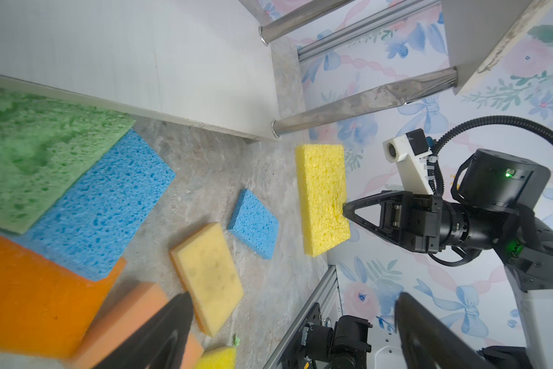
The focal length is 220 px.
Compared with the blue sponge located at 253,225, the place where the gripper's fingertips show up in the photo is lower.
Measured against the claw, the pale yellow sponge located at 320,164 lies right.
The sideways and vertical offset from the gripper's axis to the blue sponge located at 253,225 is 6cm to the left and 15cm down.
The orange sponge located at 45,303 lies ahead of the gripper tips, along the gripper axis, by 4cm.
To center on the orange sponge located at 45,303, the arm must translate left.
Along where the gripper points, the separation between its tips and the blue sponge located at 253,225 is 25cm.
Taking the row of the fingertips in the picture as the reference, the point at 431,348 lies below it.
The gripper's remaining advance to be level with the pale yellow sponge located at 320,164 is 18cm.
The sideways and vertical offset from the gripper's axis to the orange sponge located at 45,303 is 17cm to the left and 5cm down.
